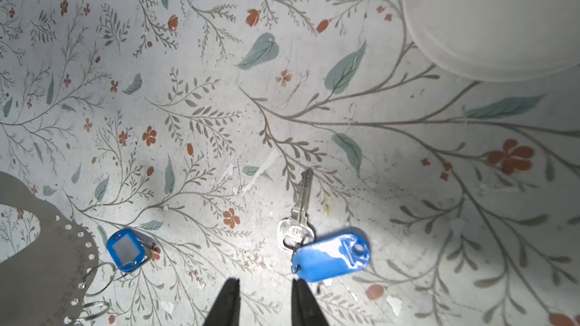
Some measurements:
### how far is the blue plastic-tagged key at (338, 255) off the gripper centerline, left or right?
4.5cm right

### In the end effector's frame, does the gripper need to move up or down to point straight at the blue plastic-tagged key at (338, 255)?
down

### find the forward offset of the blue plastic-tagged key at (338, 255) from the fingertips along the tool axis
4.3cm

